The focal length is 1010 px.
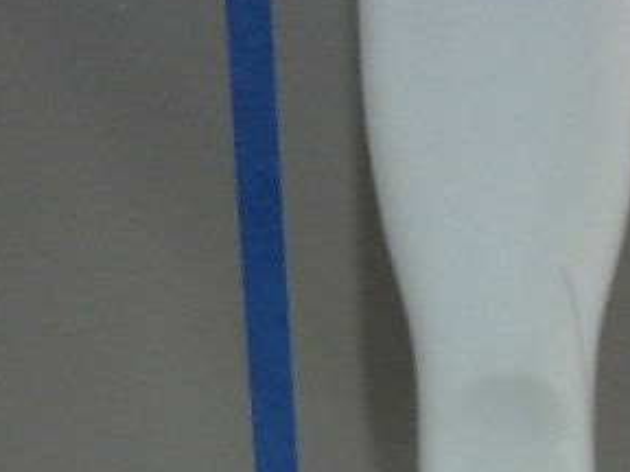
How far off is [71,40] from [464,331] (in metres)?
0.13

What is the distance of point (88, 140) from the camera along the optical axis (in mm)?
234

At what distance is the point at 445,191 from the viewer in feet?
0.46

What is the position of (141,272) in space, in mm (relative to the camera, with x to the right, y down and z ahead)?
(-39, 8, 234)

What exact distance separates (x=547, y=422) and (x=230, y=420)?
0.372 feet

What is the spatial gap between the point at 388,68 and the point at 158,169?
96 millimetres

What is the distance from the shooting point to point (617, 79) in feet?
0.47

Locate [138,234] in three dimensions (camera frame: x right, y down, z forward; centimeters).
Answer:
(-3.9, 0.0, 23.4)

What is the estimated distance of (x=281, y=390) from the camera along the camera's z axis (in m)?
0.23

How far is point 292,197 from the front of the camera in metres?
0.23

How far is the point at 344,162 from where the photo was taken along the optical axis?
0.738 feet

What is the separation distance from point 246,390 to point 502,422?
107 mm

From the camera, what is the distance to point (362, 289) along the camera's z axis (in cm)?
22.6

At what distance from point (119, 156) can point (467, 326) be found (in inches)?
4.68

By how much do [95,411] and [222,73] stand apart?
0.274 feet

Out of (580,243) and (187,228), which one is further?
(187,228)

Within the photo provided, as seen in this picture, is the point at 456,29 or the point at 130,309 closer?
the point at 456,29

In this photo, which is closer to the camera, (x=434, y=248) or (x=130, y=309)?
(x=434, y=248)

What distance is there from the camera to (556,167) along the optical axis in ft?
0.46

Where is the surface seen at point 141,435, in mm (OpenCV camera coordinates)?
(-40, 47, 238)

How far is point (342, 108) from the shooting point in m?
0.22
